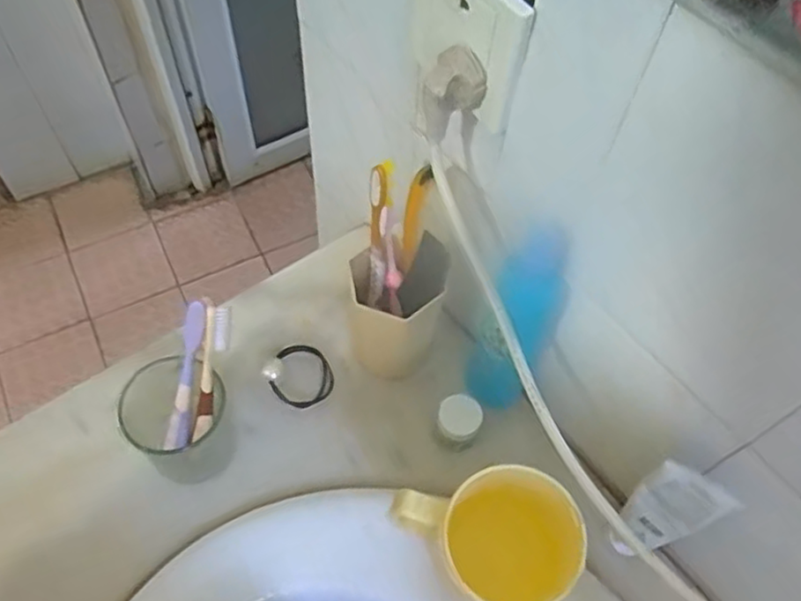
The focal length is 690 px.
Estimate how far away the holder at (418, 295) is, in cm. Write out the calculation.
Edge pixels: (426, 231), (375, 374)
Actual span ~ 12.2 cm
Span in pixels = sqrt((426 - 375)**2 + (374 - 231)**2) = 152 px
Distance = focal length * actual span / span in pixels = 690 * 12.2 / 152 = 55.4 cm
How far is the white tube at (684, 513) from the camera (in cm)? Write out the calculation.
Edge pixels: (613, 547), (723, 487)
Actual span ~ 8.4 cm
Span in pixels = sqrt((723 - 613)**2 + (547 - 487)**2) = 125 px
Distance = focal length * actual span / span in pixels = 690 * 8.4 / 125 = 46.4 cm
